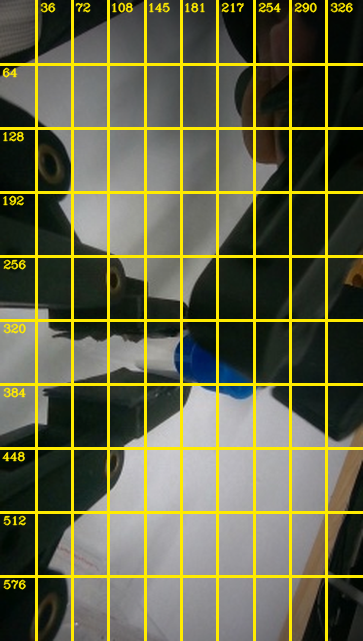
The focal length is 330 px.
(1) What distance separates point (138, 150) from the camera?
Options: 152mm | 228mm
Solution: 228mm
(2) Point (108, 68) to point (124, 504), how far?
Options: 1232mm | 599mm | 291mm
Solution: 291mm
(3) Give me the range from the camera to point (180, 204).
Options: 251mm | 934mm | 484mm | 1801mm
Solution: 251mm
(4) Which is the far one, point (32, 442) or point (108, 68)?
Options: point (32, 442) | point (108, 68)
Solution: point (108, 68)
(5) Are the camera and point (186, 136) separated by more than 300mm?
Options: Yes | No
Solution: No
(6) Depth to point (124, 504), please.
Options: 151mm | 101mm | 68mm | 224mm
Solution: 224mm
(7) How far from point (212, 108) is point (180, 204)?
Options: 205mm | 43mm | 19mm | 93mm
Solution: 93mm
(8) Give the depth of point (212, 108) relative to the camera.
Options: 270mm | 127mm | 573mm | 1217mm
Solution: 270mm
